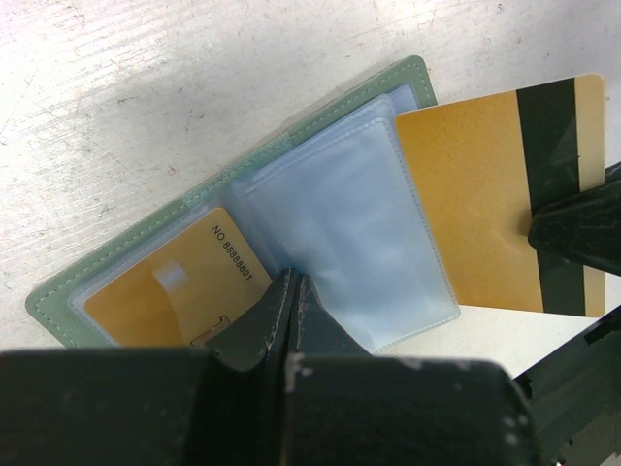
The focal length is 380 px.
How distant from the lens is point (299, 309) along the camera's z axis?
10.3 cm

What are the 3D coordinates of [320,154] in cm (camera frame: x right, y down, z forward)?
(0.4, -3.0, 13.7)

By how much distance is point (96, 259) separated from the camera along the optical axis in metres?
0.125

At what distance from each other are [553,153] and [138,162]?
0.123m

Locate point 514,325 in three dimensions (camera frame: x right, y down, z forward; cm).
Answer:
(12.0, 5.2, 22.1)

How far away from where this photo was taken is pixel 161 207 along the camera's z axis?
0.421ft

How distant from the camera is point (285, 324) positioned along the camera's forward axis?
93 mm

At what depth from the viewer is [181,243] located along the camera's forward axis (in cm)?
13.0

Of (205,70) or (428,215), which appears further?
(428,215)

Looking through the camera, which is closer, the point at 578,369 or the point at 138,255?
the point at 138,255

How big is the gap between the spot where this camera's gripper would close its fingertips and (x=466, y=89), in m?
0.108

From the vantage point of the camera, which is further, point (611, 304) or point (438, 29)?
point (611, 304)

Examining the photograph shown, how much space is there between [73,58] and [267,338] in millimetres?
96

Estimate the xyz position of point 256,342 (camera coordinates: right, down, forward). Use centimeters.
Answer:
(-1.1, 2.2, 8.1)

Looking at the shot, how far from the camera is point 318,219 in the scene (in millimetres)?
145

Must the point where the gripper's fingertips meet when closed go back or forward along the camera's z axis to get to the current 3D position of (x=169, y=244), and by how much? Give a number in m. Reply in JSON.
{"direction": "back", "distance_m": 0.020}

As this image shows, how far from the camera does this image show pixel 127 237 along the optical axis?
12.7 centimetres

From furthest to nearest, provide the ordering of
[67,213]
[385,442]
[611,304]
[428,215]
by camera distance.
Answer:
[611,304], [428,215], [67,213], [385,442]

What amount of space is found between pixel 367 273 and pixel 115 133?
0.339 ft

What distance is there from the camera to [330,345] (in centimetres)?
7.9

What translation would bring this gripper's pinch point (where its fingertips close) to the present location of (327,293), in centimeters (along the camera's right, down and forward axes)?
(1.3, 0.6, 0.7)

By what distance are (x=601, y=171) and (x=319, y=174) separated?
0.084 m

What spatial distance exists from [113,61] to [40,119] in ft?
0.088

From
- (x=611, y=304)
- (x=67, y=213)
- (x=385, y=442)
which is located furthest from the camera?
(x=611, y=304)

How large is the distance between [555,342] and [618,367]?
9.3 cm

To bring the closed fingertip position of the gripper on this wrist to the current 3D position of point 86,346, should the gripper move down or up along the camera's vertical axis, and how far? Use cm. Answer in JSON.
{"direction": "down", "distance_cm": 2.1}

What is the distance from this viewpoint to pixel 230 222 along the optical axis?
5.26 inches
